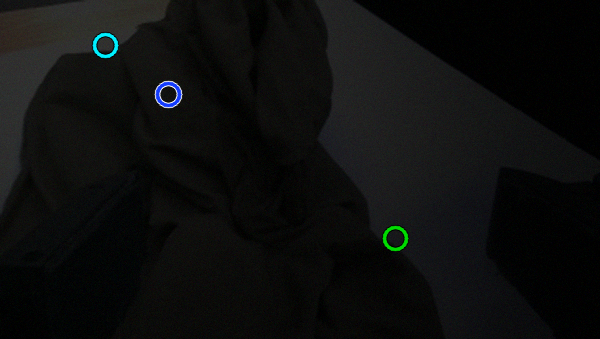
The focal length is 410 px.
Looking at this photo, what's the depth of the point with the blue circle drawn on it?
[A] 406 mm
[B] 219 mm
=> B
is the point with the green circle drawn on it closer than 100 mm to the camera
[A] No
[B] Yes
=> A
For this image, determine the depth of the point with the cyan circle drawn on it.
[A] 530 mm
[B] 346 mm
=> B
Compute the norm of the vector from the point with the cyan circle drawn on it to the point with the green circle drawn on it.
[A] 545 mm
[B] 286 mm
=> B
